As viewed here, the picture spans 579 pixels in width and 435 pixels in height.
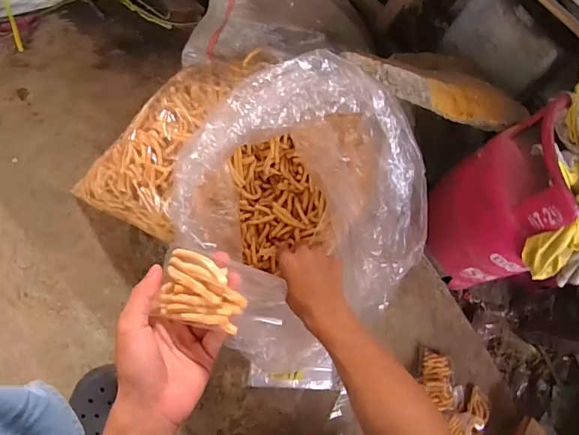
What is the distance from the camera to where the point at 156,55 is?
0.862 meters

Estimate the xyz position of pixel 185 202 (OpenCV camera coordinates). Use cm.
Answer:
(-12.0, -1.7, 52.5)

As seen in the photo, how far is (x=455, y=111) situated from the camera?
698 millimetres

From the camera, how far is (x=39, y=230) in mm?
680

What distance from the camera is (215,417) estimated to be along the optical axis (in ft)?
2.212

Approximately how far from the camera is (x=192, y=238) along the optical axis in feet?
1.710

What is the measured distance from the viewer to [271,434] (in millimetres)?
689

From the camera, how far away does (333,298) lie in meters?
0.538

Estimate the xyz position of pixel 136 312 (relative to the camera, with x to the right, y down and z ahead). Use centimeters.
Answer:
(-11.9, 7.5, 34.3)

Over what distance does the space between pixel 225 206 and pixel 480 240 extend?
421 millimetres

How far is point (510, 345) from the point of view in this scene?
3.061 feet

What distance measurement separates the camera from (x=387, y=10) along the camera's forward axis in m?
0.932

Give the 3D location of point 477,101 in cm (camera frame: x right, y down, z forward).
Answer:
(31.9, -19.3, 70.4)

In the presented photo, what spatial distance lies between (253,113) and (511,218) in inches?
16.26

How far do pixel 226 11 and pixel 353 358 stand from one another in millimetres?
643

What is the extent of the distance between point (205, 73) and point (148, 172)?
20.3 centimetres
